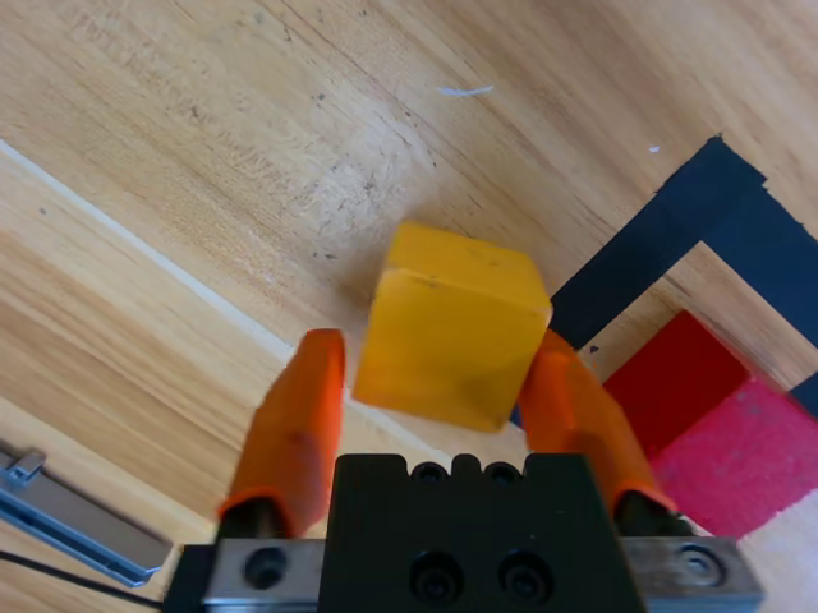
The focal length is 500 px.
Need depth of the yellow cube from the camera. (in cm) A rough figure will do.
11
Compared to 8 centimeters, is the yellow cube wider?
No.
